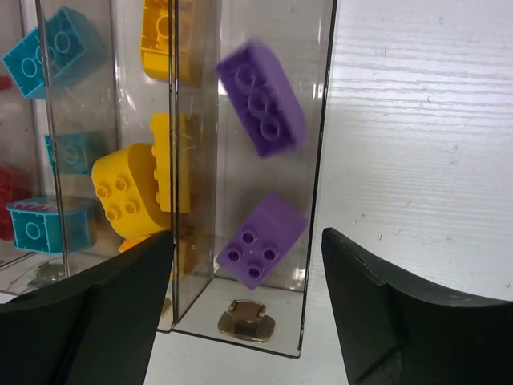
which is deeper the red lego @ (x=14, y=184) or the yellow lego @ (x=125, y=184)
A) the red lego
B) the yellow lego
A)
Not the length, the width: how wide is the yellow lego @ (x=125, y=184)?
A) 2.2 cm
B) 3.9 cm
B)
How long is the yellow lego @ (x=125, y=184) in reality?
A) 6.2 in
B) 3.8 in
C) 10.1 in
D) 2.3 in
D)
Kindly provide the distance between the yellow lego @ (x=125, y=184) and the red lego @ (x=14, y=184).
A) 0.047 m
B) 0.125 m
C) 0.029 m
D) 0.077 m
B)
